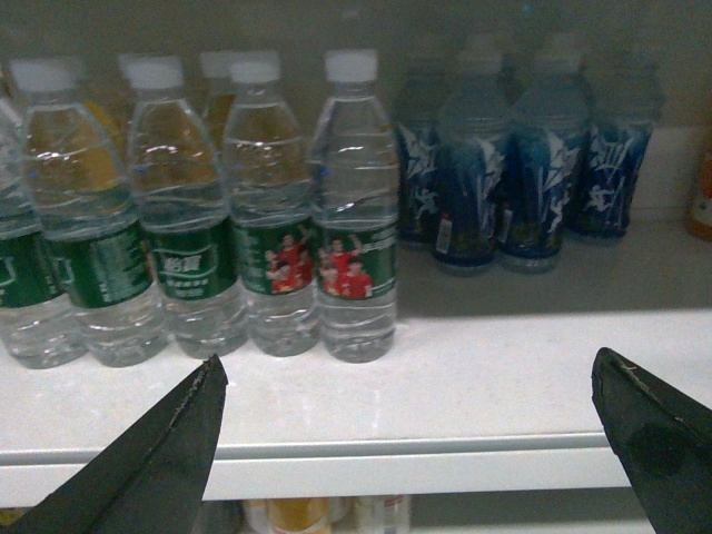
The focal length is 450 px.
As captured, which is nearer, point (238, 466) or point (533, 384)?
point (238, 466)

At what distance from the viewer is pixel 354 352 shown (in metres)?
0.357

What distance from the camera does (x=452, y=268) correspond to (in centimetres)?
48.0

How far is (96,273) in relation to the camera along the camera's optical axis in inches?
12.37

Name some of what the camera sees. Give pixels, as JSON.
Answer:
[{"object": "water bottles", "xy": [179, 213]}]

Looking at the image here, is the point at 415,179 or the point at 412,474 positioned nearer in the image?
the point at 412,474

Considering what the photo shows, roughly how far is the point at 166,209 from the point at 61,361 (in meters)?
0.172

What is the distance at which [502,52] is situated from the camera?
399mm

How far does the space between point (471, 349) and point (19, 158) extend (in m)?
0.353

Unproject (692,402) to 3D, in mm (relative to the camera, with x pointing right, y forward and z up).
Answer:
(59, 81, -22)

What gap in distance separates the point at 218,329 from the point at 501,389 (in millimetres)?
223

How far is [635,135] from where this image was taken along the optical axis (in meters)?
0.469

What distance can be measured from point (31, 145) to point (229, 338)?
18.8 centimetres

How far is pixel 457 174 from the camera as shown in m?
0.435

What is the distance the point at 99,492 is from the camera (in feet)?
0.207

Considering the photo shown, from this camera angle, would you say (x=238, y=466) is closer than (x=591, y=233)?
Yes

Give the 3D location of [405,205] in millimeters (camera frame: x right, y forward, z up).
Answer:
(44, 516, 85)

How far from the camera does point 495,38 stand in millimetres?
395
